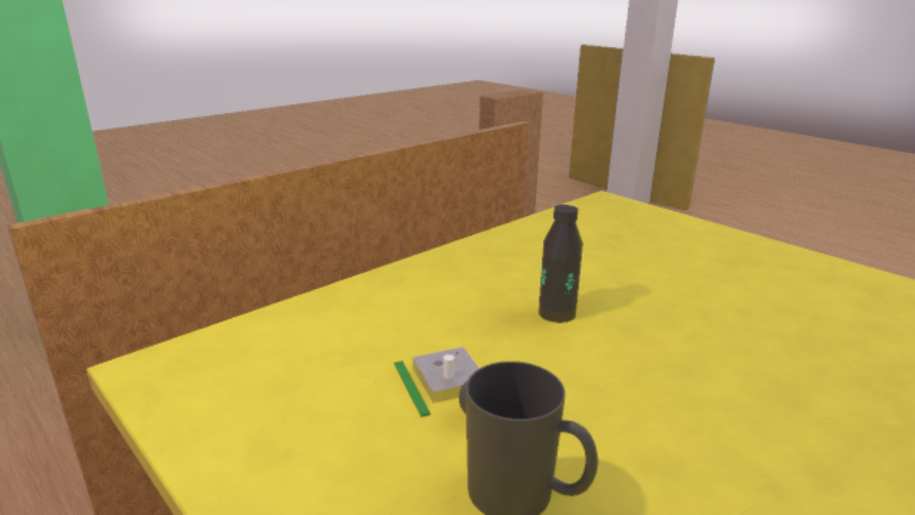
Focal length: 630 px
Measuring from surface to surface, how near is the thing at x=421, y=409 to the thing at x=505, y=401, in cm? 8.7
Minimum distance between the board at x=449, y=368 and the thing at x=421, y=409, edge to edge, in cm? 0.8
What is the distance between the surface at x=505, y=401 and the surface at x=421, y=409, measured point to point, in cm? 12.1
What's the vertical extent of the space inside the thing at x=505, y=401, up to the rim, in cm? 10.2
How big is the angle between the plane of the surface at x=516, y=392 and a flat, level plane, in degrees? 88
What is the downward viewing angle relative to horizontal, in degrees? 24
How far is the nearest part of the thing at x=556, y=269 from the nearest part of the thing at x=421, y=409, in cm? 20.5
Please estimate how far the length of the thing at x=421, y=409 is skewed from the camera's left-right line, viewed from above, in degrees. 69
